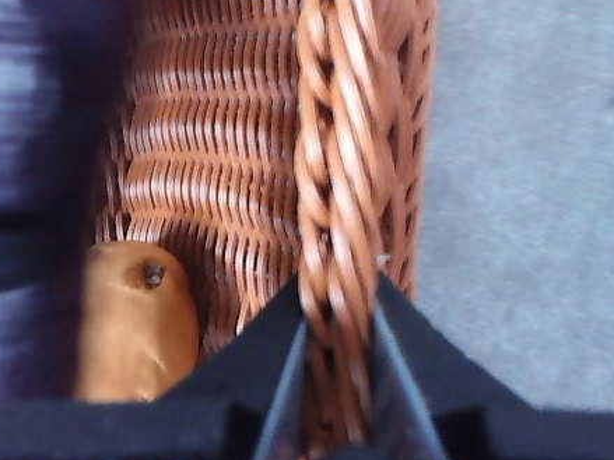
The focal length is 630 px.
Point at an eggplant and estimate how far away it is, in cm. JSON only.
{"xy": [16, 39], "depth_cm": 19.6}
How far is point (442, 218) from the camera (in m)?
0.266
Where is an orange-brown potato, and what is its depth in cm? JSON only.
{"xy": [139, 318], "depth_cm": 19.5}
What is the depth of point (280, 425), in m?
0.089
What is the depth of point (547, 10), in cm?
25.9
